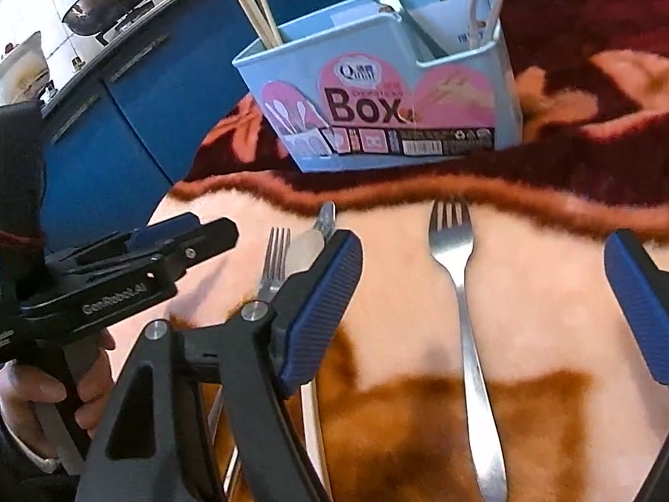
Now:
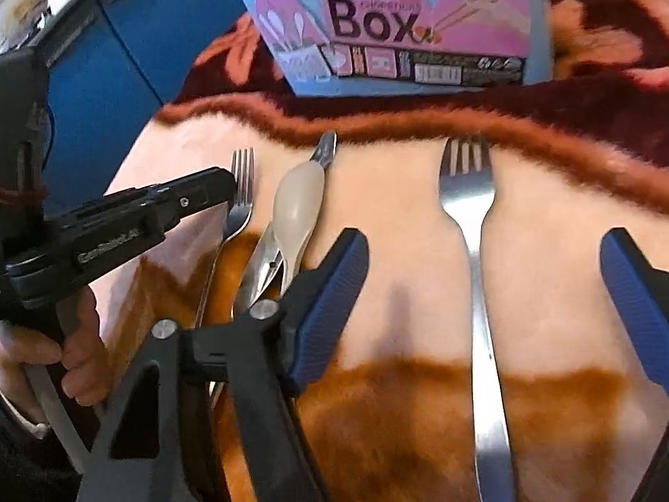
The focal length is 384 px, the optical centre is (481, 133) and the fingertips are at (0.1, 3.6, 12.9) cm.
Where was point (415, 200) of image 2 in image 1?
[410, 253]
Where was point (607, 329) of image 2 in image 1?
[571, 339]
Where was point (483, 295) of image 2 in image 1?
[469, 323]
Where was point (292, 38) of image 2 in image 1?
[296, 123]
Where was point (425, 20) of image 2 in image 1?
[407, 104]
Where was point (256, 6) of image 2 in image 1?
[263, 96]
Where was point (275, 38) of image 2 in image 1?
[281, 123]
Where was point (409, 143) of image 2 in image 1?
[402, 206]
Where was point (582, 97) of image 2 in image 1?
[544, 155]
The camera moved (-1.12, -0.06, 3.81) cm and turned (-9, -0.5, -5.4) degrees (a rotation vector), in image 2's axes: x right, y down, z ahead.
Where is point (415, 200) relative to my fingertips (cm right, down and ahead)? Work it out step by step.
Match in image 1: (410, 253)
Lens distortion: too large to triangulate
Estimated depth: about 16.7 cm
Right of the camera = (x - centre x) * depth / focal length = (415 - 481) * 16.7 / 384 = -2.9 cm
Down from the camera = (y - centre y) * depth / focal length = (200 - 133) * 16.7 / 384 = 2.9 cm
From the fingertips = (right, down, depth) - fingertips = (-2.9, 2.9, 16.7) - (0.1, 3.6, 12.9) = (-3.0, -0.7, 3.8) cm
Would the fingertips close on that exact spot? no
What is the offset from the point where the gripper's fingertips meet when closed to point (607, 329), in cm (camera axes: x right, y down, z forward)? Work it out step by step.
Match in image 1: (571, 339)
Lens distortion: too large to triangulate
Estimated depth: about 11.3 cm
Right of the camera: about 4.3 cm
Down from the camera: about 6.7 cm
From the fingertips = (right, down, depth) - fingertips = (4.3, 6.7, 11.3) - (0.1, 3.6, 12.9) = (4.2, 3.1, -1.6) cm
Would the fingertips close on that exact spot? no
